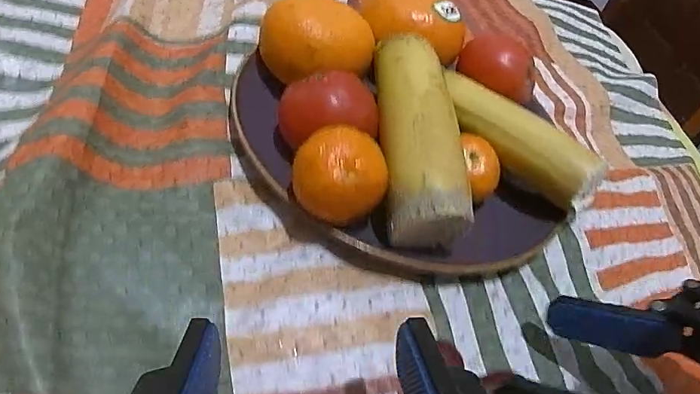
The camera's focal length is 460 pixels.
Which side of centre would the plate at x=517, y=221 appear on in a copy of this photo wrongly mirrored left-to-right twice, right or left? Right
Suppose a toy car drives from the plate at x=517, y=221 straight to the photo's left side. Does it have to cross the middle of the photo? Yes
